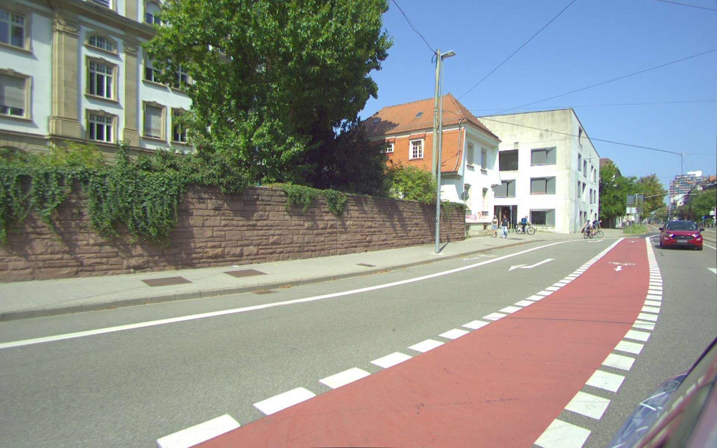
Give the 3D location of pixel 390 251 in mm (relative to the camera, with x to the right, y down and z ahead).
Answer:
(1598, 1314, 16038)

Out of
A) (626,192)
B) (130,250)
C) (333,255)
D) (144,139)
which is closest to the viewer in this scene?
(130,250)

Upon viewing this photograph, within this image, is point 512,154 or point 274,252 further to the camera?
point 512,154

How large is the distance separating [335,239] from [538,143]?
37658 millimetres

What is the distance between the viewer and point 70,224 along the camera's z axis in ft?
28.3

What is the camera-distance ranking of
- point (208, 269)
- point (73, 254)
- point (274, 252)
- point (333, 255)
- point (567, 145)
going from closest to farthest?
point (73, 254) → point (208, 269) → point (274, 252) → point (333, 255) → point (567, 145)

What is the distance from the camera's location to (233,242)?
36.8 feet

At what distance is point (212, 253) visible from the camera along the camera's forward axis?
10.7 meters

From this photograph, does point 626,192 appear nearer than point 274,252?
No

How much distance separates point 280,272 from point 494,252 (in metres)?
11.8

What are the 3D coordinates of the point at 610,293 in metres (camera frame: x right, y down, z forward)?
(5.42, 1.50, 7.84)

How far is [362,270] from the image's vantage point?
441 inches

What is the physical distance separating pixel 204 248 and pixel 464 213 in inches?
721

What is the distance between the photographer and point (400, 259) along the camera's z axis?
13720 millimetres

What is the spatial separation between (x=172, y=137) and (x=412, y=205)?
2244cm

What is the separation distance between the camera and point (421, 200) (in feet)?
65.1

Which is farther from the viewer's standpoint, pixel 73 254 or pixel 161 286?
pixel 73 254

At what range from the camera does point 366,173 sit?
61.0ft

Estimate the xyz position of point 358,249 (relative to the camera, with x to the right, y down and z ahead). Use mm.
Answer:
(189, 1207, 15674)

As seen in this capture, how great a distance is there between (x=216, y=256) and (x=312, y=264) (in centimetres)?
285

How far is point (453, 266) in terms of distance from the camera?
12.4 m

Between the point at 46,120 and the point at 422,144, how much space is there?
25985 millimetres

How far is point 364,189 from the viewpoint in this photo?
18.2m
